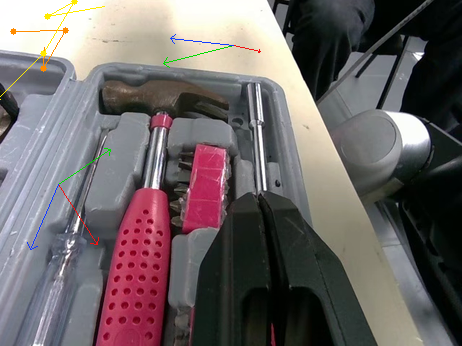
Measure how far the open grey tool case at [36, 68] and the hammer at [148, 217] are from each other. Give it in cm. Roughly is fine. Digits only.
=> 12
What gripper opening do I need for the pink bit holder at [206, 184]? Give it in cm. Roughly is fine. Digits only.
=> 2
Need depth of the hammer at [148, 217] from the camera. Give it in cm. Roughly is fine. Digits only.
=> 12
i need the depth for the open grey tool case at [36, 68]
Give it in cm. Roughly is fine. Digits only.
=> 16
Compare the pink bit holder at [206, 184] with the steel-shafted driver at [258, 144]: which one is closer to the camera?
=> pink bit holder
